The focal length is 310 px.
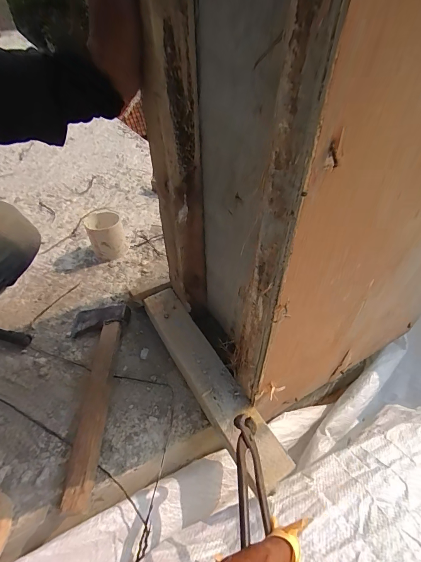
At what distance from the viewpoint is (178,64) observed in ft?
0.931

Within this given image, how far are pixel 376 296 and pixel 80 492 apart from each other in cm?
43.6

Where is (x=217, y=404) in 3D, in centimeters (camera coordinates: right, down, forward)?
(1.0, 17.4, 43.2)

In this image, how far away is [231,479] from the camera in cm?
46.9

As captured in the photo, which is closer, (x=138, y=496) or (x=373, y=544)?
(x=373, y=544)

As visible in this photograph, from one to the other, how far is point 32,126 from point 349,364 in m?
0.589

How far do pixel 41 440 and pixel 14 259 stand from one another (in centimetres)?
26.9

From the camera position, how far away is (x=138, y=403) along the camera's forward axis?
474 mm

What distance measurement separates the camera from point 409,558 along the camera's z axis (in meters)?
0.330

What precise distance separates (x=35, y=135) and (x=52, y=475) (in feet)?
1.409

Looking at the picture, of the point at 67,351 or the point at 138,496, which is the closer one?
the point at 138,496

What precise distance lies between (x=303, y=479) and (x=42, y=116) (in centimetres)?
55.0

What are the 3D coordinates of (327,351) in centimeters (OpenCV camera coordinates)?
(16.5, 9.9, 43.2)

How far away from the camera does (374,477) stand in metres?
0.407

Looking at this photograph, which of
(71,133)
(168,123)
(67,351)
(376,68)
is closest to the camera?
(376,68)

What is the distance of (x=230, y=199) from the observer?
1.120 ft

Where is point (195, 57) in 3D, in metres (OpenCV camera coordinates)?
(-0.014, -0.209, 0.286)

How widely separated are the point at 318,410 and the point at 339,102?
1.928 ft

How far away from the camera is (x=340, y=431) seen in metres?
0.576

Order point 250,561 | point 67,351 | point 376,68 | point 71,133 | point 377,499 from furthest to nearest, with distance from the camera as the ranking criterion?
point 71,133 → point 67,351 → point 377,499 → point 250,561 → point 376,68

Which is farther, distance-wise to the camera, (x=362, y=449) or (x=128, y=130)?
(x=128, y=130)

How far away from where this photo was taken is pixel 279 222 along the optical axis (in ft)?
0.720

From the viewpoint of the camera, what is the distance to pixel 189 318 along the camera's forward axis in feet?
1.732
